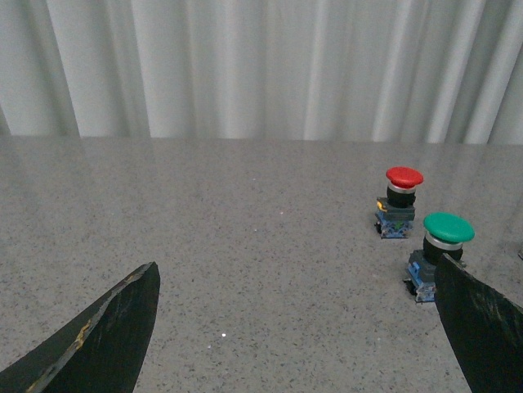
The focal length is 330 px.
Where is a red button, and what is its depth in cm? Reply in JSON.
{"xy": [402, 176], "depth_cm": 34.2}
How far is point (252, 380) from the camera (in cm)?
22.7
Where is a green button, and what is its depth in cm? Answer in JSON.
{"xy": [447, 227], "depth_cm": 26.7}
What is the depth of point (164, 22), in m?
0.587
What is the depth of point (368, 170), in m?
0.544
